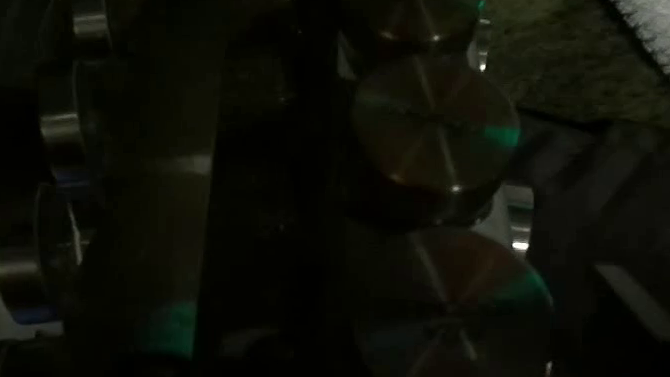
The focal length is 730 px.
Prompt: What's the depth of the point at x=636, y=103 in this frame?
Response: Depth: 51.4 cm.

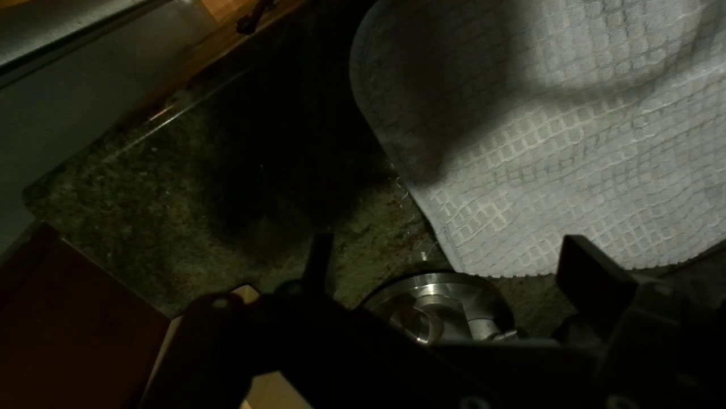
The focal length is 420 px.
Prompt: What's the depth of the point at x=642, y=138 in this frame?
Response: Depth: 36.9 cm.

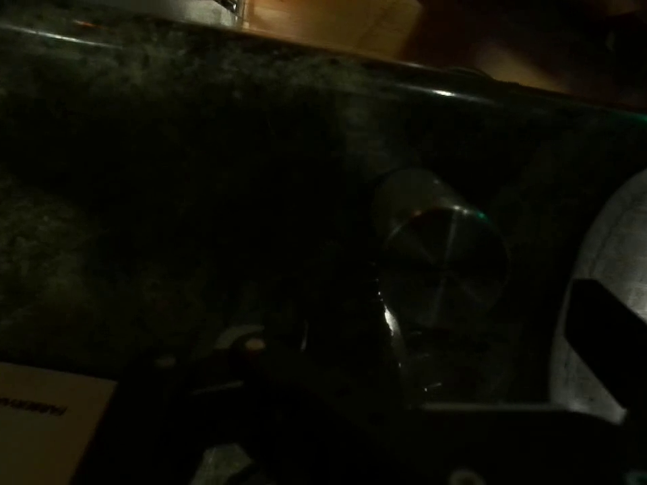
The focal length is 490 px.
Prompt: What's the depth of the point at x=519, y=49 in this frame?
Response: Depth: 106.0 cm.

